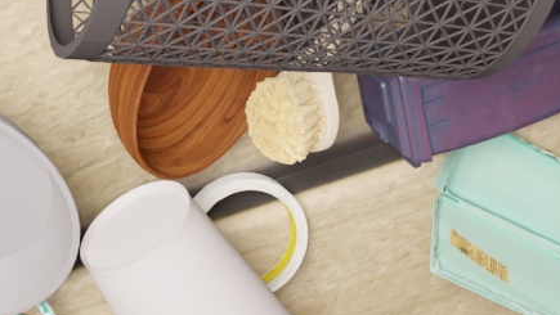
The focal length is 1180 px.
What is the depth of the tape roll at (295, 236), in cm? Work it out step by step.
Opposite edges: (214, 180), (296, 274)
Actual span ≈ 9.2 cm
Apparent span = √((296 − 214)² + (274 − 180)²) = 125 px
Distance = focal length × actual span ÷ apparent span = 1180 × 9.2 ÷ 125 = 86.8 cm
